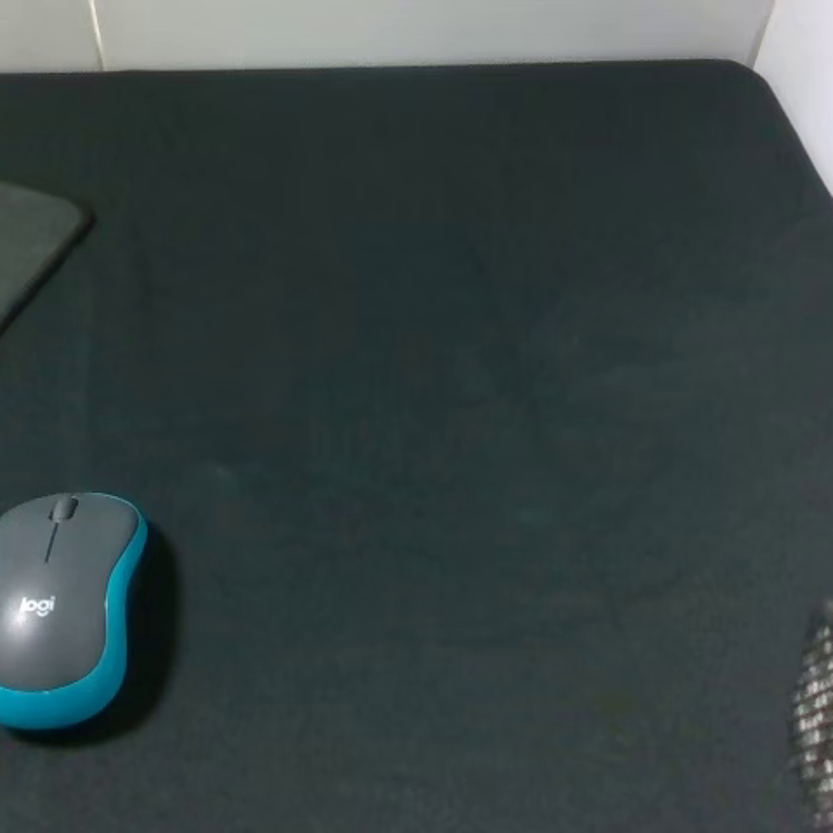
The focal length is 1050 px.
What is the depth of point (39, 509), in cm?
40.1
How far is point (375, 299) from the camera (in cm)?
51.5
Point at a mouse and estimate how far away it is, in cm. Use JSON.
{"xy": [63, 604], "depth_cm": 36.5}
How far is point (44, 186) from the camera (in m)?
0.56
